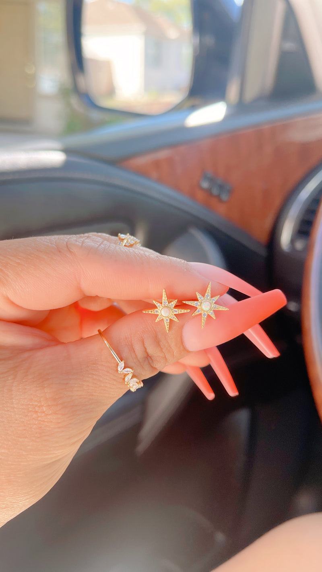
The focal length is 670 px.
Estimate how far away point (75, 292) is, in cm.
19.2
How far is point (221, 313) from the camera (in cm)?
17.7
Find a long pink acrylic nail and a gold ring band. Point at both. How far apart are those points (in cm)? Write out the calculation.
Long pink acrylic nail: pixel (231, 322), depth ≈ 17.8 cm
Gold ring band: pixel (122, 369), depth ≈ 18.5 cm
Gap across the image ≈ 3.2 cm
Depth gap = 18.5 - 17.8 = 0.7 cm
Total distance = √(gap across the image² + depth gap²) = √(3.2² + 0.7²) = 3.3 cm
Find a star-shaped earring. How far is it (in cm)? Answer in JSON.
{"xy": [166, 310], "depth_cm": 17.8}
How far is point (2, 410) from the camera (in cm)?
18.2
